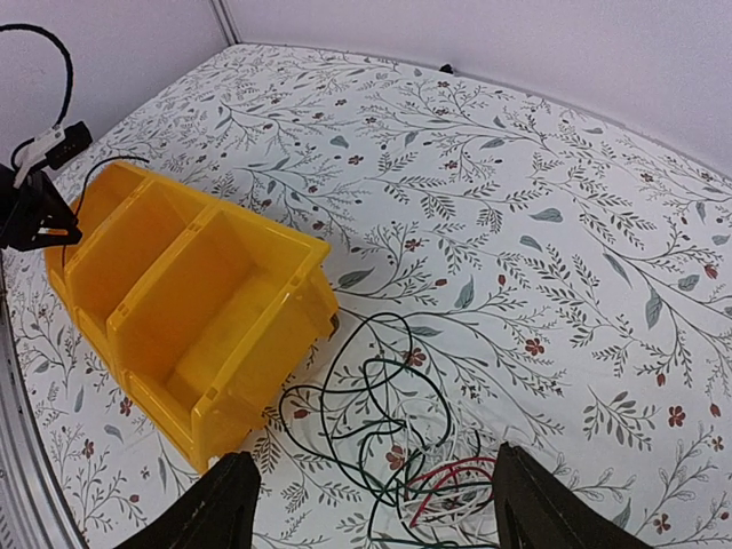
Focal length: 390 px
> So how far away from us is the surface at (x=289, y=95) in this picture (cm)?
approximately 55.9 centimeters
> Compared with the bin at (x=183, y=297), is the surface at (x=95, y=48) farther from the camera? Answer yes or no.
yes
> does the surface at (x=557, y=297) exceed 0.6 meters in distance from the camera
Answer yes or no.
no
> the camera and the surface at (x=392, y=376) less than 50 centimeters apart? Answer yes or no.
yes
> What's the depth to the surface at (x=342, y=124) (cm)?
approximately 47.8 centimeters
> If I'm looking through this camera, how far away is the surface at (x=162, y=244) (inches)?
approximately 15.3 inches
